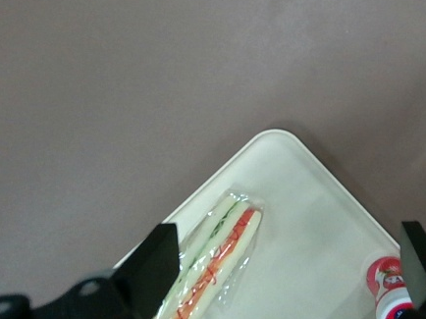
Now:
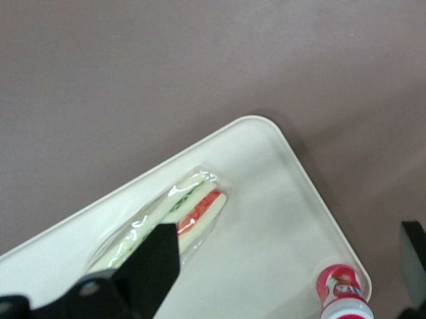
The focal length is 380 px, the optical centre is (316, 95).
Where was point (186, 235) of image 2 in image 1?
[229, 256]
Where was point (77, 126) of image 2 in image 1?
[108, 175]
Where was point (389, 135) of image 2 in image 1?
[405, 121]
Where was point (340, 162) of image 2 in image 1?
[363, 157]
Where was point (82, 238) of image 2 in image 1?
hidden
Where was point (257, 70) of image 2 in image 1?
[264, 85]
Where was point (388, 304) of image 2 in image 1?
out of view
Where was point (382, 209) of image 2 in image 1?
[414, 194]
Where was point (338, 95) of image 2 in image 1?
[346, 93]
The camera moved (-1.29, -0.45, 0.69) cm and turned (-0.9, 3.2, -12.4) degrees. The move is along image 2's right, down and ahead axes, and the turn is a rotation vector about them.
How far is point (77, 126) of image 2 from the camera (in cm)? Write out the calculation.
Same point in image 1: (108, 175)
Lens distortion: small
Corrected for the turn = (108, 175) rotated by (0.9, -3.2, 12.4) degrees = (68, 121)
Shift in x = 68 - 77 = -9 px, too small to triangulate
Depth ~ 39.1 cm
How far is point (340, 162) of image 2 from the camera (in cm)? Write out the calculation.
Same point in image 1: (363, 157)
Lens distortion: small
Corrected for the turn = (363, 157) rotated by (0.9, -3.2, 12.4) degrees = (328, 157)
Shift in x = 328 - 340 = -12 px
Pixels from centre = 328 - 316 = 12 px
Depth = (focal length * move right - pixels from centre * move ahead) / shift = (380 * (-1.29) - 12 * 0.69) / (-12) = (-490.2 - 8.28) / (-12) = -498.48 / (-12) = 41.5 cm
